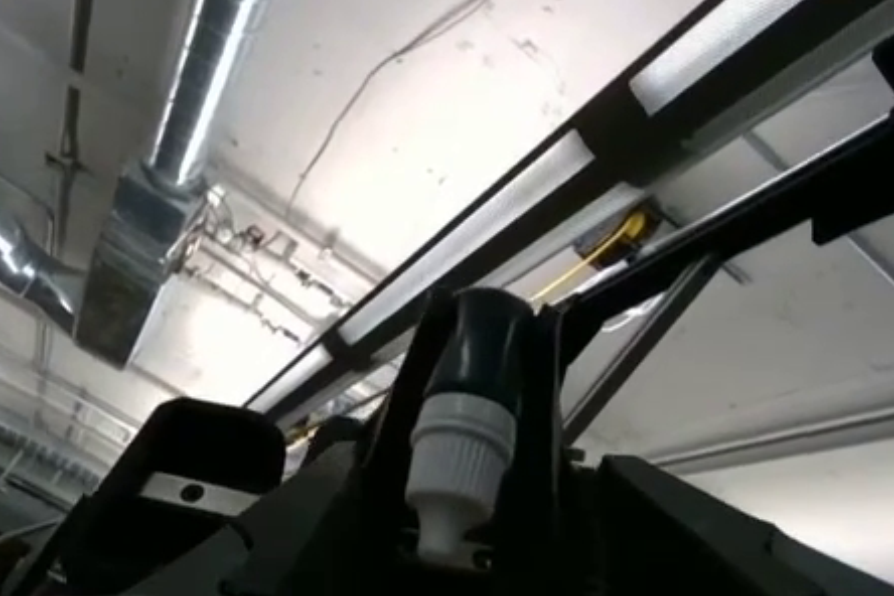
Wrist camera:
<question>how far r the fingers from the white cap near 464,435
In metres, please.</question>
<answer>0.014 metres</answer>
